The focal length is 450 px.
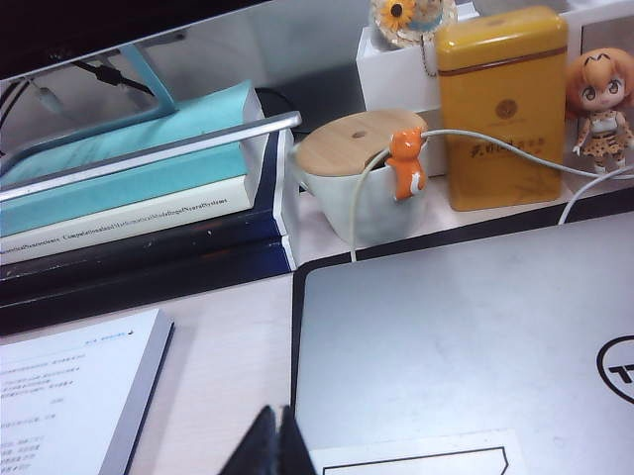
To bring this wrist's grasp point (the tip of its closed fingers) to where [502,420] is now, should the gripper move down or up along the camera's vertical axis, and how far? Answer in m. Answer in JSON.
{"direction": "down", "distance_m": 0.043}

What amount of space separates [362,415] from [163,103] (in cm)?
36.5

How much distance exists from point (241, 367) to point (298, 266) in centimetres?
9.9

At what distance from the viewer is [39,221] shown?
370 mm

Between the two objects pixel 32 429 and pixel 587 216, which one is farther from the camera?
pixel 587 216

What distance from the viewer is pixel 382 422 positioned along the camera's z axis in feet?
0.684

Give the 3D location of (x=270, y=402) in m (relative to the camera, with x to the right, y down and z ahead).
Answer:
(-0.030, 0.096, 0.260)

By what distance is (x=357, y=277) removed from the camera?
0.959 ft

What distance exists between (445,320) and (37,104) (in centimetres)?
51.0

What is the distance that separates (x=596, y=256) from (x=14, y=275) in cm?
42.4

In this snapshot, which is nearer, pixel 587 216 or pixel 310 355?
pixel 310 355

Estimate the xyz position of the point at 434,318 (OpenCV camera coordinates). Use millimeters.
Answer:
(62, 46, 250)

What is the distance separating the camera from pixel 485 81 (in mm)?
308

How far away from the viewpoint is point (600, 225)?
28.1 cm

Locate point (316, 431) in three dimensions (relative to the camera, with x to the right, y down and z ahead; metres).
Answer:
(-0.003, 0.092, 0.212)

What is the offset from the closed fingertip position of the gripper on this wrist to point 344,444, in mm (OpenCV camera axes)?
(19, 57, 108)

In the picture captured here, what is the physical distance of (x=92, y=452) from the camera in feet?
0.794

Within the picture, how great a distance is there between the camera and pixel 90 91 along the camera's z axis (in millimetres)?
503

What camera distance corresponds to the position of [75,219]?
370mm

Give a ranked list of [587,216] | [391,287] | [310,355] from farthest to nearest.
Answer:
[587,216] > [391,287] > [310,355]

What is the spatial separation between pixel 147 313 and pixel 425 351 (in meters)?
0.202

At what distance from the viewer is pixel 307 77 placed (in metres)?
0.542

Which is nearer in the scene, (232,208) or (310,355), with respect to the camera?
(310,355)

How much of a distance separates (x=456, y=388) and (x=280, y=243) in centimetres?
17.9

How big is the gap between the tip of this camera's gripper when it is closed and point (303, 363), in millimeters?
154

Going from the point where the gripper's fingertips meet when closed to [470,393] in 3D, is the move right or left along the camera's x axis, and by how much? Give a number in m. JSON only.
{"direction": "right", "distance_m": 0.077}

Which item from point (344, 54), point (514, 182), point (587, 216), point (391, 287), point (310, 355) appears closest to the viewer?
point (310, 355)
